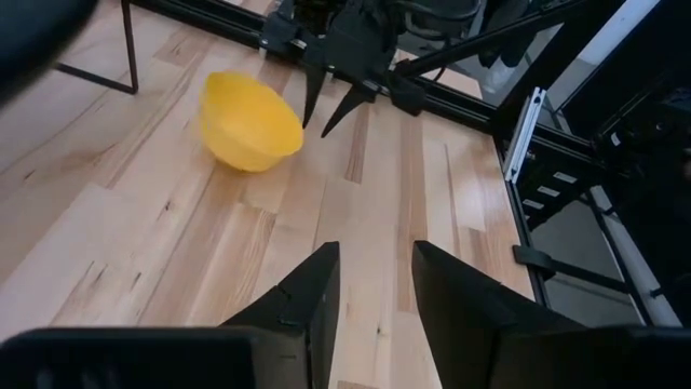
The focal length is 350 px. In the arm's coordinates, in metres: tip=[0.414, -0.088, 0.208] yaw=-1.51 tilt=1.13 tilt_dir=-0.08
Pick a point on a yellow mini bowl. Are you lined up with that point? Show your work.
Yellow mini bowl: pixel (251, 122)
Where the gripper would land if it went straight down: below the image
Error right in the image ≈ -0.081 m
Error up in the image ≈ 0.300 m
Image right, in the arm's axes = (cos(yaw), sin(yaw)) = (cos(-1.51), sin(-1.51)) = (0.061, -0.998)
Image up, in the arm's axes = (-sin(yaw), cos(yaw)) = (0.998, 0.061)
Move = error right × image right + error up × image up = -0.081 × (0.061, -0.998) + 0.300 × (0.998, 0.061) = (0.294, 0.099) m
Goal = tip + move = (0.414, -0.088) + (0.294, 0.099) = (0.708, 0.011) m
Distance to move = √(0.294² + 0.099²) = 0.310 m
Lined up (within 0.02 m)? 0.310 ≥ 0.02, so no
